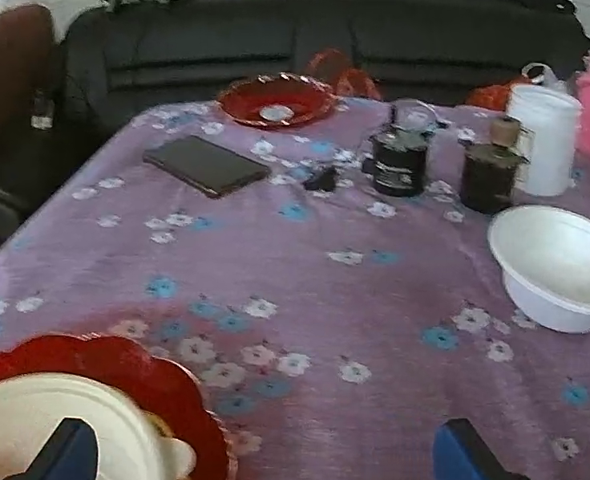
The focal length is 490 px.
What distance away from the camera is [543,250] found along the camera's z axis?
38.0 cm

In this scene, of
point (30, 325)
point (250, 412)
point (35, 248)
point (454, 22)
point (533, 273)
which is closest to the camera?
point (250, 412)

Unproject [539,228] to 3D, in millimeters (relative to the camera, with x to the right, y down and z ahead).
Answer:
(207, -14, 381)

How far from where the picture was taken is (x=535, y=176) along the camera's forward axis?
1.598ft

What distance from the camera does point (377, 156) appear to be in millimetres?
493

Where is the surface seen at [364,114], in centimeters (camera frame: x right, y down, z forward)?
(9.7, -17.5, 66.6)

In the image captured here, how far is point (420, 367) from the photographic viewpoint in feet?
1.01

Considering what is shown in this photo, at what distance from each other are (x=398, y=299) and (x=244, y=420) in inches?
5.97

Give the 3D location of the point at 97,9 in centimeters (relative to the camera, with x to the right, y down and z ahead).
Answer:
(-67.3, -82.6, 149.7)

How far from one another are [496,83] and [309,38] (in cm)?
60.5

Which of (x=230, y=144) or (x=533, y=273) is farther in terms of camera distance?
(x=230, y=144)

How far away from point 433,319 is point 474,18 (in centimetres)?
138.4

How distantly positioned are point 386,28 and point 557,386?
1.37m

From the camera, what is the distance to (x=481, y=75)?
1.43 m

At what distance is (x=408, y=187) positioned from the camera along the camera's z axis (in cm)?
49.2

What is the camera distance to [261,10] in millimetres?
1456

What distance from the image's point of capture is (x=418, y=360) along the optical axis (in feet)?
1.03

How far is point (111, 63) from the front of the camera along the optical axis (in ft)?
4.85

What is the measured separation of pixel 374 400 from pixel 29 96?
66.37 inches

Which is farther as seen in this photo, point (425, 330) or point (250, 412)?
point (425, 330)

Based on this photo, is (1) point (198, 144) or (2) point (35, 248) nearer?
(2) point (35, 248)

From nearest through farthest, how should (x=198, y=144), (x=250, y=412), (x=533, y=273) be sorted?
(x=250, y=412) < (x=533, y=273) < (x=198, y=144)

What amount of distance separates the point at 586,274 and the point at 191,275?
0.33 meters
